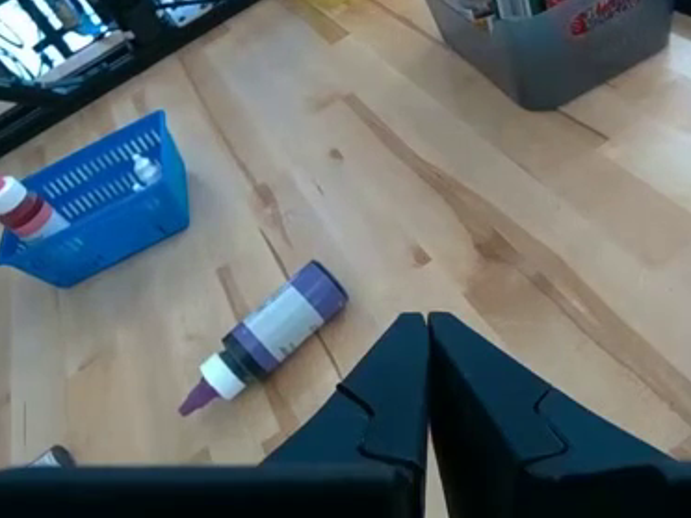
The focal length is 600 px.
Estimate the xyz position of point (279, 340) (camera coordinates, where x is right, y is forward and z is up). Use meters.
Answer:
(-0.038, 0.361, -0.048)

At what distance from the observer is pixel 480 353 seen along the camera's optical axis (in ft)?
0.279

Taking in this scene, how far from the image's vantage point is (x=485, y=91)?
1.545 ft

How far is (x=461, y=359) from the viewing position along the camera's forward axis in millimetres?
83

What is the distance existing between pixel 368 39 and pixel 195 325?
33.6cm

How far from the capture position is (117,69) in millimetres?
757

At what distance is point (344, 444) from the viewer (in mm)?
61

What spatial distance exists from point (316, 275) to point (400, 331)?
0.900 ft

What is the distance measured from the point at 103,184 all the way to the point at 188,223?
0.345 ft

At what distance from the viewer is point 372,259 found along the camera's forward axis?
1.329ft

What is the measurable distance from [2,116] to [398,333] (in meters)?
0.850

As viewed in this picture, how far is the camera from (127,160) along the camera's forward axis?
545mm

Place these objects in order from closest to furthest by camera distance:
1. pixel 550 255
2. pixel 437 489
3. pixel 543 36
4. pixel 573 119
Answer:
pixel 437 489 → pixel 550 255 → pixel 543 36 → pixel 573 119

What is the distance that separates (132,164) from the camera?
1.794ft

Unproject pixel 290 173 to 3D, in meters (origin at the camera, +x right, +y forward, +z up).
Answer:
(-0.044, 0.502, 0.071)

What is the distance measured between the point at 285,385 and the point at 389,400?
306 mm

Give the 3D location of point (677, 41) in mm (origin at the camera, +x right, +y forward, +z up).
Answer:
(244, 421, 160)

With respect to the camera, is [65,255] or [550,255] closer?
[550,255]

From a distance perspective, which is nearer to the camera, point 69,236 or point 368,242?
point 368,242

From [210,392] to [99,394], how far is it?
0.111 metres

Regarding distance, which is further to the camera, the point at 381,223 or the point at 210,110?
the point at 210,110

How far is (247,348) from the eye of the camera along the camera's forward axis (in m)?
0.358

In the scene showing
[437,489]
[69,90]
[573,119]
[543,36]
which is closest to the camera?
[437,489]
